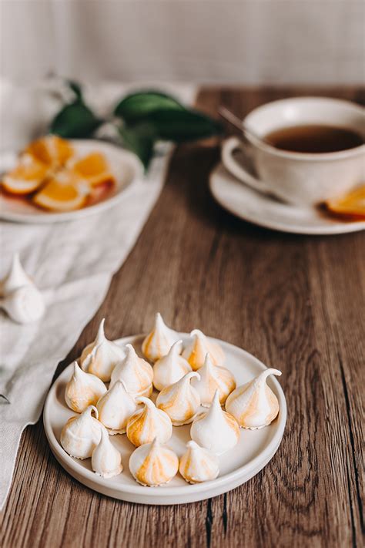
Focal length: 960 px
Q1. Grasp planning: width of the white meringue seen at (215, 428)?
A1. ~1.3 inches

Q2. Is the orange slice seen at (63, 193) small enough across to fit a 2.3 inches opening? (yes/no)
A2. Yes

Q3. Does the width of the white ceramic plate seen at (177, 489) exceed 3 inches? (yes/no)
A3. Yes

